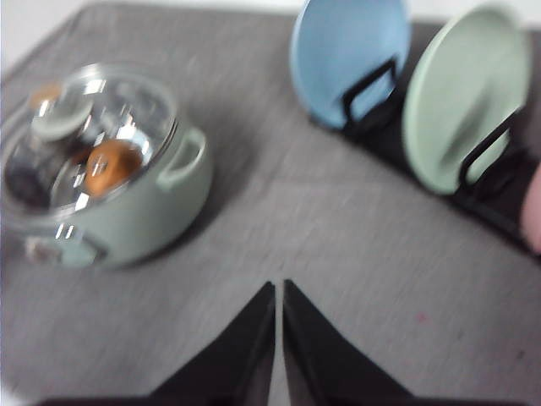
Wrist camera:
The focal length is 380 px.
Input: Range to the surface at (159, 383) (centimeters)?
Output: 40.1 cm
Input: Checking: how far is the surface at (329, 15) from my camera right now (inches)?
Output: 18.5 in
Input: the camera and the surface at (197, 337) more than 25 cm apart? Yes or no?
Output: Yes
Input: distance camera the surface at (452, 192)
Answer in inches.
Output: 17.4 in
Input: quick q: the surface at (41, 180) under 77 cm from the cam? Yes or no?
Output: Yes
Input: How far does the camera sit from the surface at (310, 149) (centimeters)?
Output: 55.2 cm
